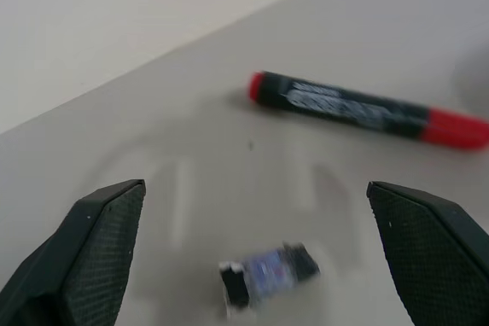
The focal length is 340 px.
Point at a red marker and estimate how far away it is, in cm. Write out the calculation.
Location: (433, 125)
Opposite edges: (369, 128), (376, 96)
Span in the image = √((376 - 369)² + (128 - 96)²) = 33 px
Real span ≈ 1.6 cm
Depth = focal length · real span / span in the image = 340 · 1.6 / 33 = 16.5 cm
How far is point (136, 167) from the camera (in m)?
0.180
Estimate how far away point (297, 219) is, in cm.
15.2
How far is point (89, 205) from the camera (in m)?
0.075
